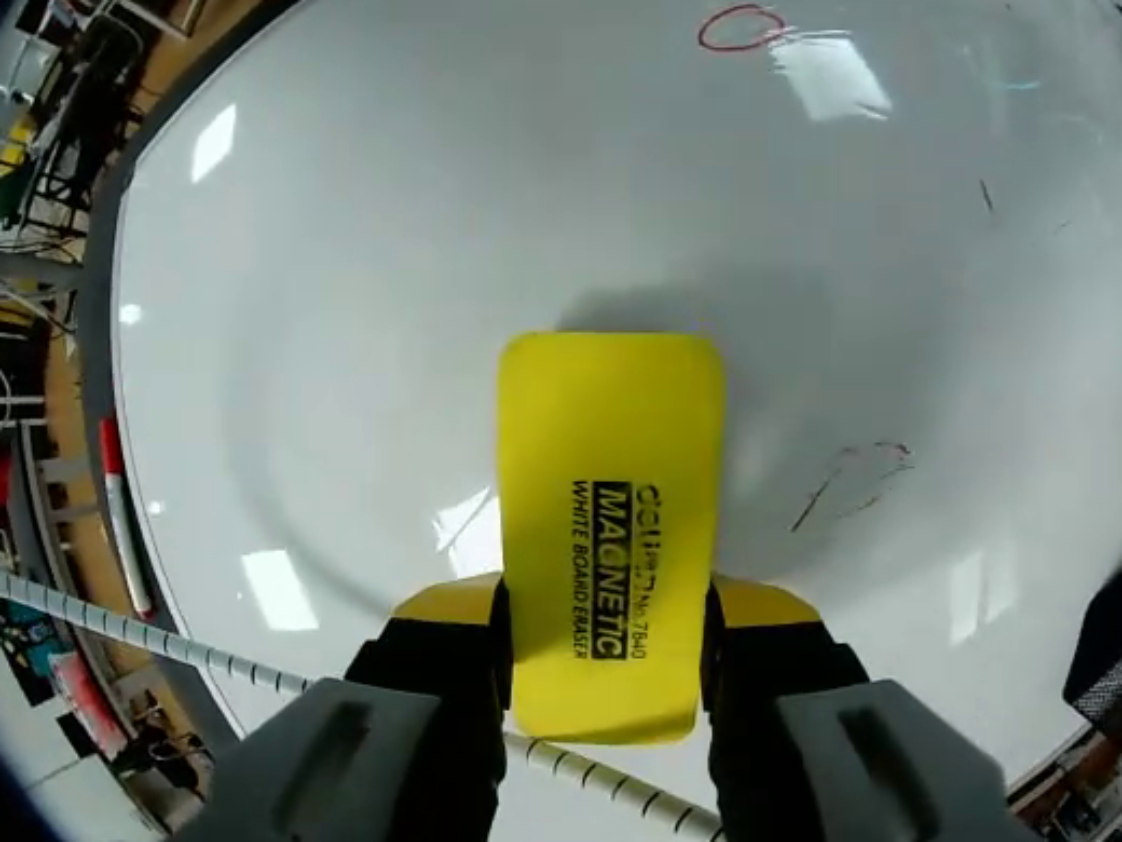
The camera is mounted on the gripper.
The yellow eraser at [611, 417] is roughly 4.7 cm across.
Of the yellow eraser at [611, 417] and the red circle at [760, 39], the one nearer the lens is the yellow eraser.
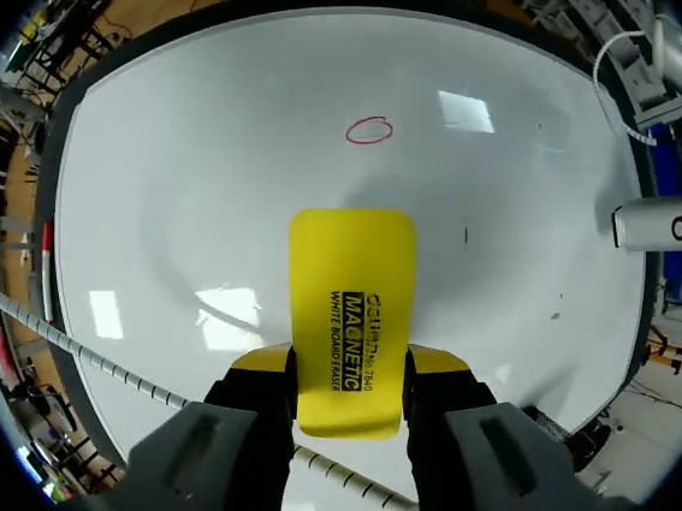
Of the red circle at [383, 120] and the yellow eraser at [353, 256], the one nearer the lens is the yellow eraser.
